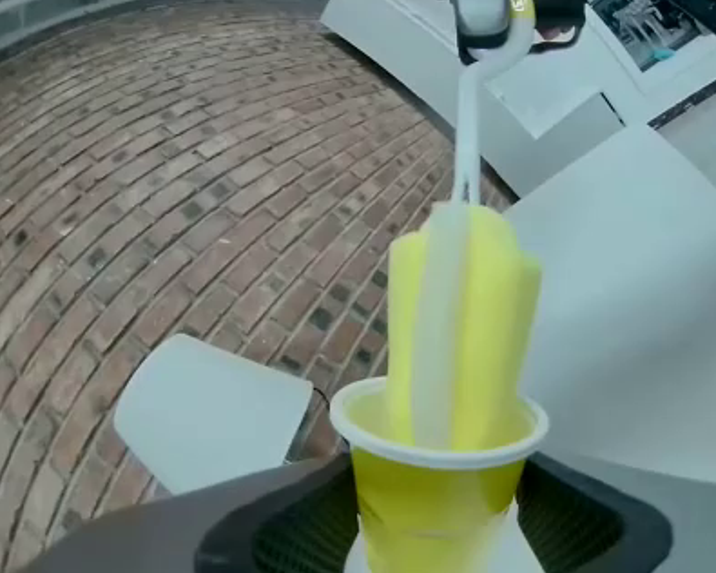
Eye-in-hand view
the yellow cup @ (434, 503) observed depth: 0.07 meters
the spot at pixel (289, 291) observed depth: 0.57 meters
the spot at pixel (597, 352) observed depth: 0.21 meters
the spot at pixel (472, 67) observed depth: 0.10 meters
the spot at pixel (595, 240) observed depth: 0.32 meters
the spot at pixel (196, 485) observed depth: 0.21 meters
